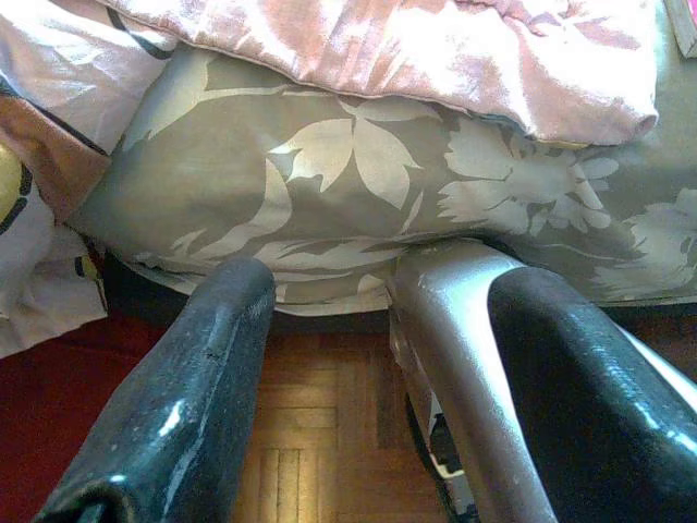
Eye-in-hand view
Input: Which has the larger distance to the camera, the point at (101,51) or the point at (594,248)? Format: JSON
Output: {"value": "point at (594,248)"}
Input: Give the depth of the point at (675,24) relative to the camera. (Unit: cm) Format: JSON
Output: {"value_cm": 21.0}
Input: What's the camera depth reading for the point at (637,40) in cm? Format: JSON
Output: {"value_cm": 20.0}
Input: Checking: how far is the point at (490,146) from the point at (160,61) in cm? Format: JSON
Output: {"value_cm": 16.7}
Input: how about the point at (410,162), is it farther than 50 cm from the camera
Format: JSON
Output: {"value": false}
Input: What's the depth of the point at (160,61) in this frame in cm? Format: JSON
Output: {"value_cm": 21.1}
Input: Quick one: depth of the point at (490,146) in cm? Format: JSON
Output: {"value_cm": 21.9}
